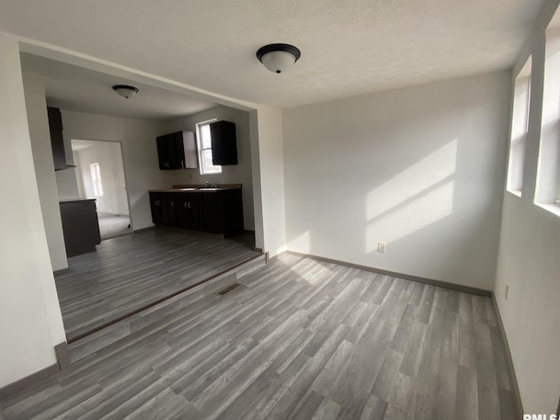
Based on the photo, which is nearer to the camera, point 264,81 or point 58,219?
point 264,81

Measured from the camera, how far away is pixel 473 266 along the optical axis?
8.68 ft

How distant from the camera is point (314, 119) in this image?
135 inches

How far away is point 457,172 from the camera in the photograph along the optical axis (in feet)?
8.55

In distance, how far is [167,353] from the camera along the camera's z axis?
6.25 ft

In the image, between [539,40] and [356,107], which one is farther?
[356,107]

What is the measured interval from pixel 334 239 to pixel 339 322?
1.45m

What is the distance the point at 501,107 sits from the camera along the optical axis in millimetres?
2353

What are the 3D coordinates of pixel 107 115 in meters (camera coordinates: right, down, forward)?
(-3.41, -1.87, 4.69)

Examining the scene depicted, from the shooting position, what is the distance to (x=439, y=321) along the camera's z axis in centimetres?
223

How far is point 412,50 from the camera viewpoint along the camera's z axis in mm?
1881

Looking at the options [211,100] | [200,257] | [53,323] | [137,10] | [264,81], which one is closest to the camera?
[137,10]

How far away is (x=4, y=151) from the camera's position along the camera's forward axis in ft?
4.78

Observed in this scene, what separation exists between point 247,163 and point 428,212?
3.06m

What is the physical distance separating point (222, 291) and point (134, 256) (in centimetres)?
182

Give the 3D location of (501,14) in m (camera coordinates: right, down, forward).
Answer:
(1.31, -1.16, 1.45)

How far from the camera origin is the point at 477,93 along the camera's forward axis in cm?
244

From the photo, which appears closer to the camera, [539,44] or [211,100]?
[539,44]

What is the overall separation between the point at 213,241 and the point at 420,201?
3327 mm

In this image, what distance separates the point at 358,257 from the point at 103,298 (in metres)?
3.07

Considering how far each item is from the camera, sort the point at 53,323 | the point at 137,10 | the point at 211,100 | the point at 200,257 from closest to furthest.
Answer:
the point at 137,10 → the point at 53,323 → the point at 211,100 → the point at 200,257

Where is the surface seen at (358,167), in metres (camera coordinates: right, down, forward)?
(1.02, -0.55, 3.17)

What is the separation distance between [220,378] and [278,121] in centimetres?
326
